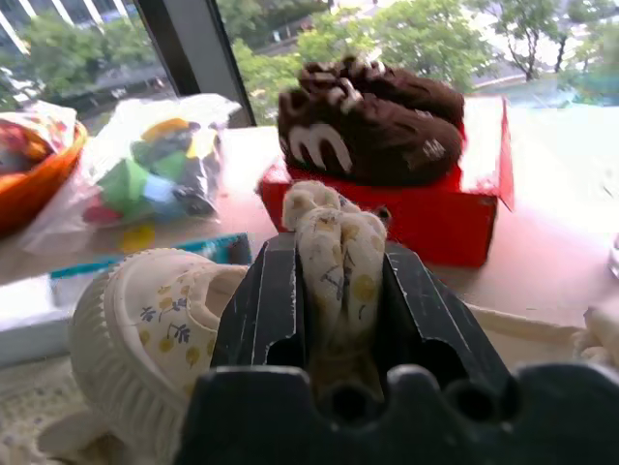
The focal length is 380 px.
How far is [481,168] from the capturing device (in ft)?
0.792

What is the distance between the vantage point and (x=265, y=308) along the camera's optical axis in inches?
2.55

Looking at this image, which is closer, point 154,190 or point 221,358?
point 221,358

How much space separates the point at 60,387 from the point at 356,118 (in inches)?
9.19

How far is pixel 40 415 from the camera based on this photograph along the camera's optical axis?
20.8 cm

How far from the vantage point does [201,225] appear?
0.368m

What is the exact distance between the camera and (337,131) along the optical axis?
234mm

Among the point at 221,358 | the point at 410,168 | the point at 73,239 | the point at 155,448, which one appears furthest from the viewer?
the point at 73,239

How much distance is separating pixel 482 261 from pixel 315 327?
0.204 metres

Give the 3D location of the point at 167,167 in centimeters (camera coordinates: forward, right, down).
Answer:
(40.1, -14.3, -6.8)

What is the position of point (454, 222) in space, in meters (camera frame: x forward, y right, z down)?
(0.235, 0.092, -0.006)

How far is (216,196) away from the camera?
0.394 metres

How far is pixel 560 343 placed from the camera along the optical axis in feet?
0.625

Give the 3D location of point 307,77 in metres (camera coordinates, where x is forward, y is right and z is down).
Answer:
(0.257, 0.002, -0.104)

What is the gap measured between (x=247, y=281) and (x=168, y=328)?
0.051 metres

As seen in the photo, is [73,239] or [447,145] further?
[73,239]

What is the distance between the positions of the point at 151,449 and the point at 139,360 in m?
0.023

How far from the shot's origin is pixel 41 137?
41.8 cm

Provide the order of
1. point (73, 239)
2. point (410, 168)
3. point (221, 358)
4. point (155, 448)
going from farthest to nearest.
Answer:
point (73, 239) → point (410, 168) → point (155, 448) → point (221, 358)

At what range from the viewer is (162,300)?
0.119 meters

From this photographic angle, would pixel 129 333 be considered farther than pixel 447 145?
No

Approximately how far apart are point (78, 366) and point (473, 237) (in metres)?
0.214

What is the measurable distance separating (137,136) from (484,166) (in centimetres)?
37.4
